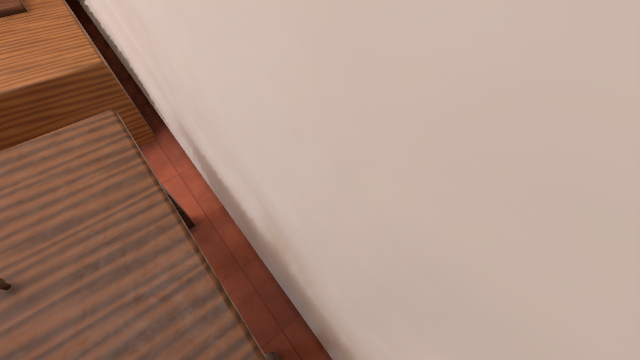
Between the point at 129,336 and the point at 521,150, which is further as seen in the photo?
the point at 129,336

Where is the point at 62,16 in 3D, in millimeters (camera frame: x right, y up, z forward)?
(-1492, 947, 1504)

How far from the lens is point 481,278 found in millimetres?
120

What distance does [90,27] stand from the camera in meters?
2.489

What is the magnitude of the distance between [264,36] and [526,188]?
15.3 cm

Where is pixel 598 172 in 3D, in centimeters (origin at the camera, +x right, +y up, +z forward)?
(7.0, 0.2, 6.5)

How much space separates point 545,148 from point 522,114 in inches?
0.44

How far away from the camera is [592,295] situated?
0.083 m

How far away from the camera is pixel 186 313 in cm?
57.1

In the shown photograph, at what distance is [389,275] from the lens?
19.9cm

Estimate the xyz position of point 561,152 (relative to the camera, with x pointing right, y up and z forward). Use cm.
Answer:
(6.4, 0.7, 6.9)

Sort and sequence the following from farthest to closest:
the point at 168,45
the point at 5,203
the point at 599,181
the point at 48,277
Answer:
1. the point at 5,203
2. the point at 48,277
3. the point at 168,45
4. the point at 599,181

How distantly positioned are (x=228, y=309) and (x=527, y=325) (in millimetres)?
598

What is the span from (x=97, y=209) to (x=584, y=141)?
0.906 metres

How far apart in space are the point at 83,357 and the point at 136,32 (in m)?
0.687

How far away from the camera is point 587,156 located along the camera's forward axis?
0.065 metres

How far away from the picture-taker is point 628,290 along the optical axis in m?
0.074

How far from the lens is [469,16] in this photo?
6.9cm

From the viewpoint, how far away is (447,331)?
0.568 ft

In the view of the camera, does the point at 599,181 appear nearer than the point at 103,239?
Yes

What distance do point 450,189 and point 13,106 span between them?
1.883m

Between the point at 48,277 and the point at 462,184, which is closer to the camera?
the point at 462,184

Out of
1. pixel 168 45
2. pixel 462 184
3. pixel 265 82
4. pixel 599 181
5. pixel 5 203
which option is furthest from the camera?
pixel 5 203
